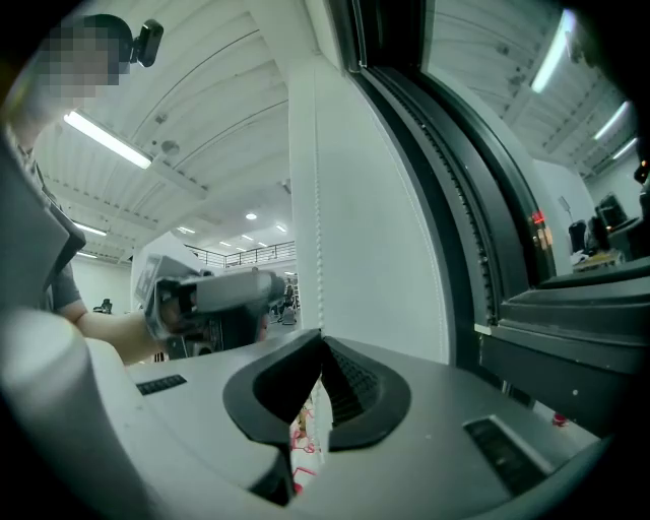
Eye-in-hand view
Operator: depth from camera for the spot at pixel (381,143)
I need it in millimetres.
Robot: ~281 mm
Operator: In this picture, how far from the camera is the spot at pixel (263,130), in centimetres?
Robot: ~126.9 cm
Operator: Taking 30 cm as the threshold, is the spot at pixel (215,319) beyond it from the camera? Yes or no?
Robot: no
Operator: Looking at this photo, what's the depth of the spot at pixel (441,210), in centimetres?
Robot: ~20.7 cm
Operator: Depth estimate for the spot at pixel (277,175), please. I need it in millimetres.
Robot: ~1754 mm
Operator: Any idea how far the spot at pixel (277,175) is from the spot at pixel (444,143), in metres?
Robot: ~1.949 m
